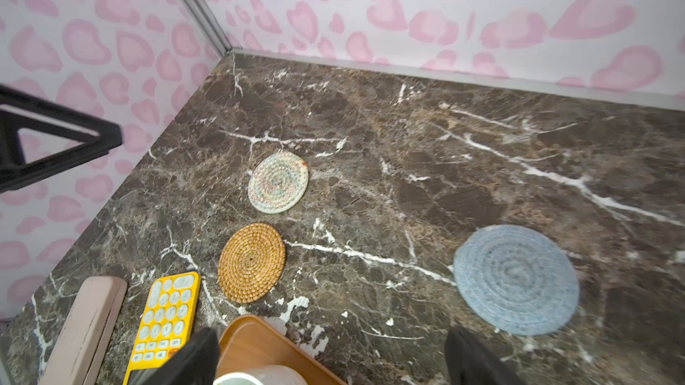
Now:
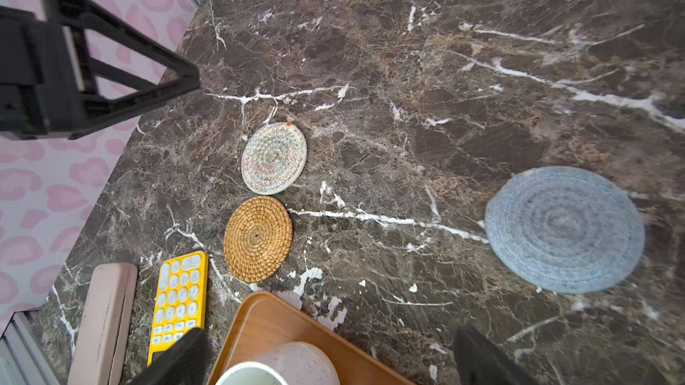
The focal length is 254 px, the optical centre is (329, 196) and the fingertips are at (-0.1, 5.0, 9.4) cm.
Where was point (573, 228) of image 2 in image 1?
[524, 278]
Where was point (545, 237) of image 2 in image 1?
[502, 284]
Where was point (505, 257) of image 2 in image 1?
[469, 298]
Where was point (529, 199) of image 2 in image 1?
[490, 250]
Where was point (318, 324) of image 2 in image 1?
[301, 351]
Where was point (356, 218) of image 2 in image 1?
[343, 254]
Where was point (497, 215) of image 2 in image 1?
[463, 261]
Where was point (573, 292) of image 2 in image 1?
[524, 334]
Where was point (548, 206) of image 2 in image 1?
[505, 258]
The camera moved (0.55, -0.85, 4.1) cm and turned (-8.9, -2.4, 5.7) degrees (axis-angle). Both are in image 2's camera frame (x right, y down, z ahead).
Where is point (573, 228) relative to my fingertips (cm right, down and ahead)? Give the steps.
Same point in image 1: (524, 278)
Lens distortion: small
With the camera's turn undone = (524, 278) rotated by (8.9, 2.4, -5.7) degrees = (540, 218)
Disparity in x = 540 - 573 = -33 px
Pixels from centre = 540 - 329 = 211 px
Depth = (focal length × move right - pixels from centre × move ahead) / disparity = (254 × 0.55 - 211 × 4.1) / (-33) = (139.7 - 865.1) / (-33) = -725.4 / (-33) = 22.0 cm
Right of the camera ≈ 21.2 cm
Down from the camera ≈ 2.6 cm
Offset = (right, down, depth) - fingertips = (21.2, 2.6, 22.0) - (-0.1, 5.0, 9.4) = (21.3, -2.4, 12.6) cm
Between the fingers? no
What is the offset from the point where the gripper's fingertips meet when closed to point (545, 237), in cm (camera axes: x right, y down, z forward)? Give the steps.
Same point in image 1: (502, 284)
Lens distortion: small
With the camera's turn undone = (502, 284) rotated by (8.9, 2.4, -5.7) degrees = (517, 226)
Disparity in x = 517 - 545 = -28 px
Pixels from centre = 517 - 329 = 188 px
Depth = (focal length × move right - pixels from centre × move ahead) / disparity = (254 × 0.55 - 188 × 4.1) / (-28) = (139.7 - 770.8) / (-28) = -631.1 / (-28) = 22.5 cm
Right of the camera ≈ 19.2 cm
Down from the camera ≈ 3.4 cm
Offset = (right, down, depth) - fingertips = (19.2, 3.4, 22.5) - (-0.1, 5.0, 9.4) = (19.3, -1.6, 13.1) cm
Between the fingers? no
